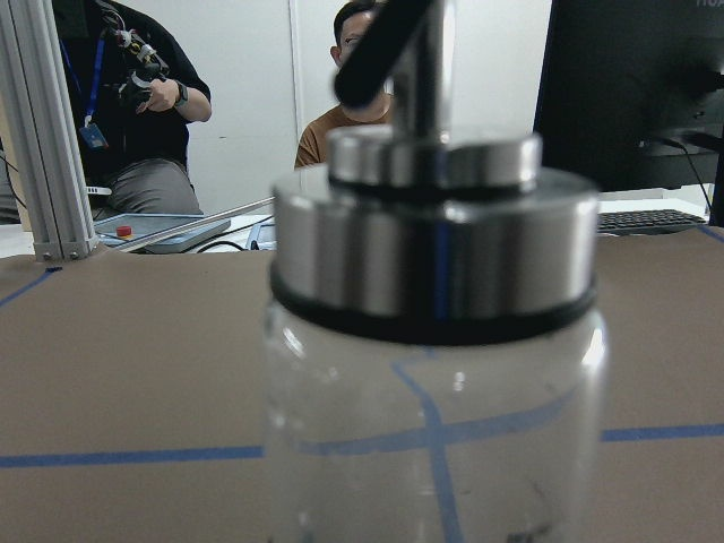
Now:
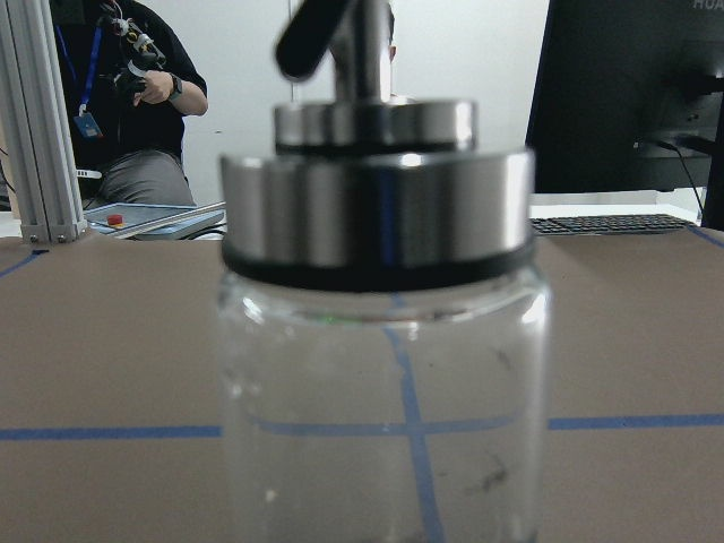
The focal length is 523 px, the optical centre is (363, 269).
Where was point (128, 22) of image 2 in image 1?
[131, 33]
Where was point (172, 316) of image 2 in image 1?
[187, 333]
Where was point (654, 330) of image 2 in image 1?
[666, 337]
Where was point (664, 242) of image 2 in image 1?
[673, 242]
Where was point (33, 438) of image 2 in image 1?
[59, 464]
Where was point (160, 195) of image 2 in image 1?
[166, 203]
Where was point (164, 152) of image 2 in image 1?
[170, 160]
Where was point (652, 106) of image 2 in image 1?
[657, 105]
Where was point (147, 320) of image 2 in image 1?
[163, 338]
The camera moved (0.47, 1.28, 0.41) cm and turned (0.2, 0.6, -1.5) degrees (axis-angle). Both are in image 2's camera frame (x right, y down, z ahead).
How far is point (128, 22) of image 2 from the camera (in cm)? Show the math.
Same point in image 1: (131, 33)
Lens distortion: small
With the camera's turn undone = (131, 33) rotated by (-0.2, -0.6, 1.5) degrees = (131, 28)
Parallax in y = 28 − 22 = 6 px, too small to triangulate
Depth by eye ≈ 121.0 cm
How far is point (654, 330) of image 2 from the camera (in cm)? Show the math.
Same point in image 1: (666, 337)
Lens distortion: small
With the camera's turn undone = (666, 337) rotated by (-0.2, -0.6, 1.5) degrees = (657, 346)
Parallax in y = 346 − 330 = 16 px
Pixels from centre = 346 − 269 = 77 px
Depth = (focal length × move down − pixels from centre × move ahead) / parallax = (523 × 1.28 − 77 × 0.41) / 16 = (669.44 − 31.57) / 16 = 637.87 / 16 = 39.9 cm
